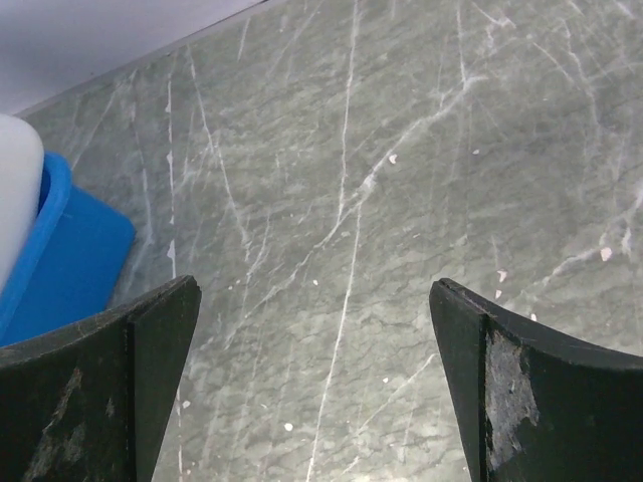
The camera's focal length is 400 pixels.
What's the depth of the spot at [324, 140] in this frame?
41.6 cm
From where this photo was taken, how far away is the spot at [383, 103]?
40.4 cm
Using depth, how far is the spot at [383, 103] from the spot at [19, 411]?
39.5 cm
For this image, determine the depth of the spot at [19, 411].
6.0 cm
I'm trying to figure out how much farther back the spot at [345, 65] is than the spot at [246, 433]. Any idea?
7.1 cm
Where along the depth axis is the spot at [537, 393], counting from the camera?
7.9 cm
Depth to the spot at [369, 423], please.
33.0 cm
